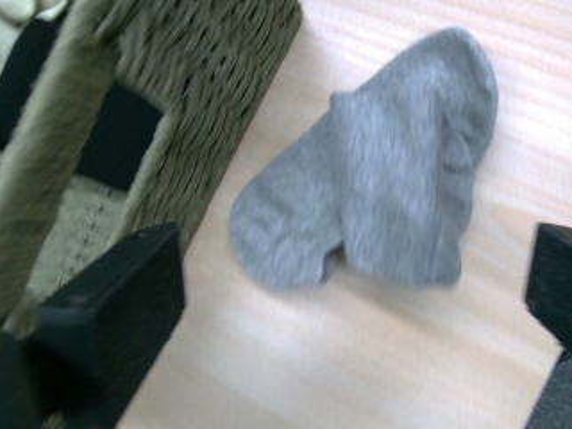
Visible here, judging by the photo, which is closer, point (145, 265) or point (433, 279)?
point (145, 265)

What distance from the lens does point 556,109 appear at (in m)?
0.183

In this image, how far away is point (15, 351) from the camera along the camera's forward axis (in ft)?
0.185

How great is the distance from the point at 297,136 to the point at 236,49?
5.9 cm

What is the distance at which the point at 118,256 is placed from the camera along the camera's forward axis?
7.7 cm

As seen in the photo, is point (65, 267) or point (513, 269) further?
point (65, 267)

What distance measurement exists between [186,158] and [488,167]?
0.147 metres

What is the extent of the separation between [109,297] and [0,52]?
0.207m

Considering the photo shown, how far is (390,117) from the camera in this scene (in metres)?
0.166

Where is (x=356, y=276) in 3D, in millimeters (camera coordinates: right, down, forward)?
(37, 32, 202)

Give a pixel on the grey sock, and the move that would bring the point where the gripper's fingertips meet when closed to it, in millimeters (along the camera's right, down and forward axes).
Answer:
(379,170), offset (23, -26, 57)

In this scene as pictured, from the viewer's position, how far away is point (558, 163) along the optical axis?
18.2cm

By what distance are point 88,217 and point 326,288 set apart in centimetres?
14.3

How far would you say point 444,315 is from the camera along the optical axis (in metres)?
0.191

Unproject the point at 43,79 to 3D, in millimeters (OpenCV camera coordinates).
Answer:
(-62, -35, 104)

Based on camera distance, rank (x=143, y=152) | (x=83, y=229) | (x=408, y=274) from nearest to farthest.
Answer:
(x=408, y=274) < (x=143, y=152) < (x=83, y=229)

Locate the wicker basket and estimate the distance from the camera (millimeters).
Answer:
(211,81), 164 millimeters

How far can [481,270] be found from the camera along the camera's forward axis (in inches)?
7.40

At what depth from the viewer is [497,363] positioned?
0.184 meters
